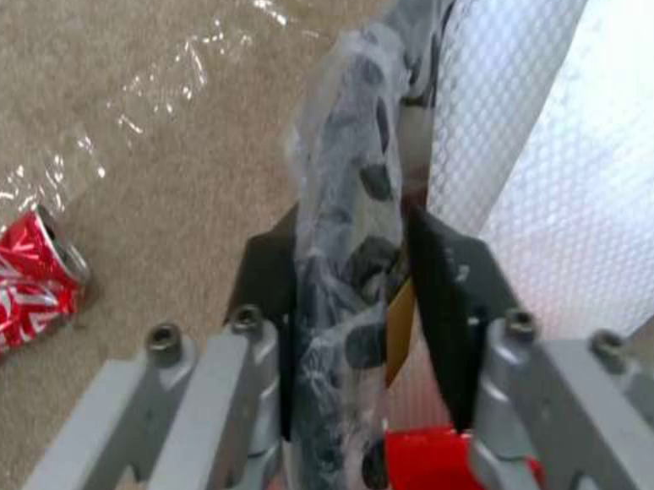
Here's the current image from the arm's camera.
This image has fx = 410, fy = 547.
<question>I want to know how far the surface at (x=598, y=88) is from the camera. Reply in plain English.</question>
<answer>Along the camera's viewing axis, the surface at (x=598, y=88) is 0.119 m out.</answer>
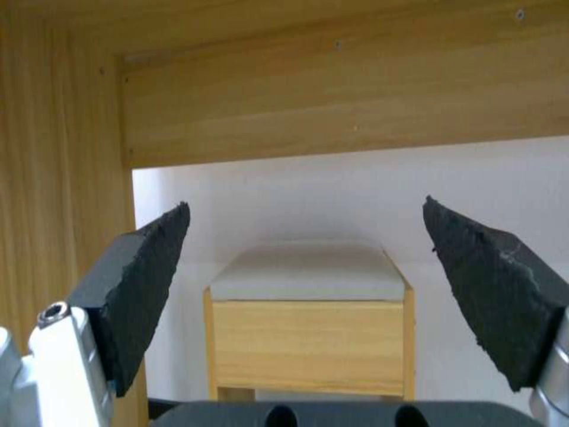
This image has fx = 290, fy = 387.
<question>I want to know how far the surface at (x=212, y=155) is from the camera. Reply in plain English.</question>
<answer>Along the camera's viewing axis, the surface at (x=212, y=155) is 0.672 m out.</answer>
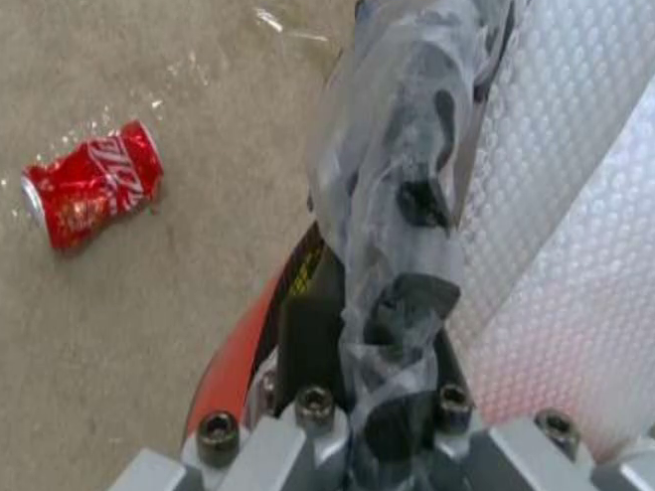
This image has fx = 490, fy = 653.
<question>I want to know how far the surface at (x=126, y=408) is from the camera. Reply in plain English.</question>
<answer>Along the camera's viewing axis, the surface at (x=126, y=408) is 0.436 m out.</answer>
